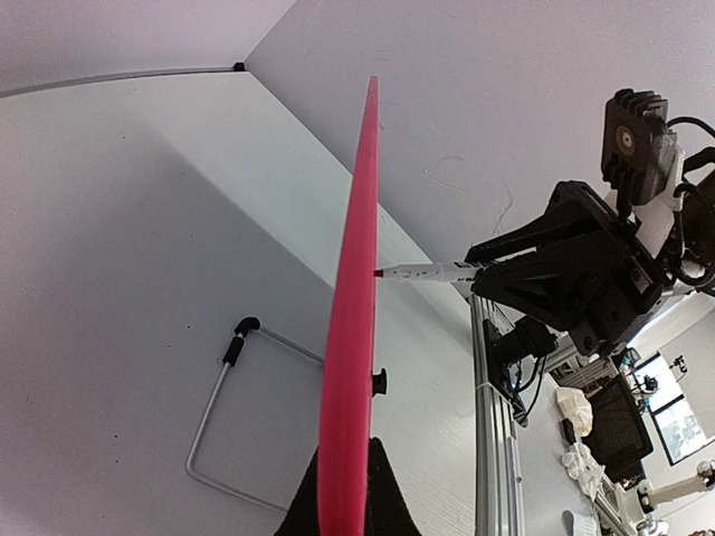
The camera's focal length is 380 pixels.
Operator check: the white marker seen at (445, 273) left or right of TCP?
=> right
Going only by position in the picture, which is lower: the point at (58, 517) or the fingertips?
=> the point at (58, 517)
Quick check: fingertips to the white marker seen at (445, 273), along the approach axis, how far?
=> 10.6 centimetres
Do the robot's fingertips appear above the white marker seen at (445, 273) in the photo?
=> no
